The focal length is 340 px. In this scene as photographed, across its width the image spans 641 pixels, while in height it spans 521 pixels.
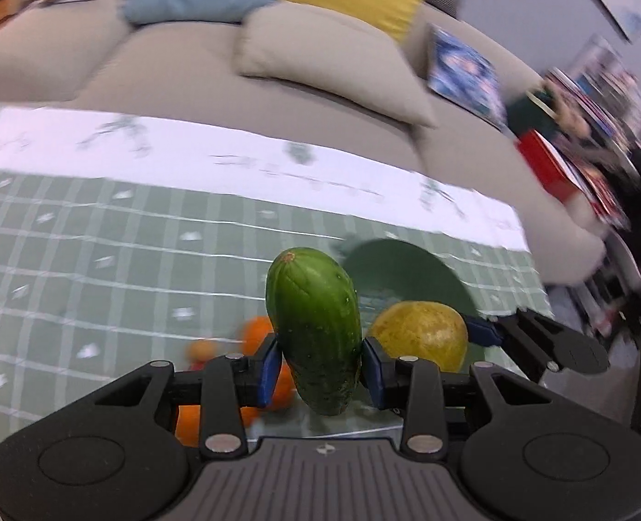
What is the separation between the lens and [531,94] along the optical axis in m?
1.021

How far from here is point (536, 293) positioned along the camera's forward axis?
581 millimetres

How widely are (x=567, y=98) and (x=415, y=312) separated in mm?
1348

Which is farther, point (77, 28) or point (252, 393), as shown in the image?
point (77, 28)

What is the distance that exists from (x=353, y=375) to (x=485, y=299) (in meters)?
0.448

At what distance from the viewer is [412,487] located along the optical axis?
0.048m

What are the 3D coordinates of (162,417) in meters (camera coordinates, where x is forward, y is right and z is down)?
(0.075, -0.040, 0.040)

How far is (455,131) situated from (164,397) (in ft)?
3.144

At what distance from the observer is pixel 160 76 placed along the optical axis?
0.527 m

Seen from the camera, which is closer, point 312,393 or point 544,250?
point 312,393

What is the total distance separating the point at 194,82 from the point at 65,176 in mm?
314

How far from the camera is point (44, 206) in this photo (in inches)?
12.20

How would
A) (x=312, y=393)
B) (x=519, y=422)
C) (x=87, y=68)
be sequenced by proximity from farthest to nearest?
(x=87, y=68)
(x=312, y=393)
(x=519, y=422)

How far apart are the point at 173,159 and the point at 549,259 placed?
43.75 inches

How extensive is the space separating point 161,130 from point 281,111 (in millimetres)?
226

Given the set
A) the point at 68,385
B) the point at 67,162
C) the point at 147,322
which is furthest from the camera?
the point at 67,162

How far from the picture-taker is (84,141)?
0.385 meters

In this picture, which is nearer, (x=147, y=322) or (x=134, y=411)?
(x=134, y=411)

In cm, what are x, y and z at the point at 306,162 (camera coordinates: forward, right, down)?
(52.8, -2.3, -15.6)

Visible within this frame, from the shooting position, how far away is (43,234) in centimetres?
29.3

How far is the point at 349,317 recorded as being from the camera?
0.395 ft

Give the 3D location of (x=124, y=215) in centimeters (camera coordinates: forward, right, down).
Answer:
(35.2, -22.9, -5.2)

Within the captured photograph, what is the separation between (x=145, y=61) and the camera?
0.544 meters
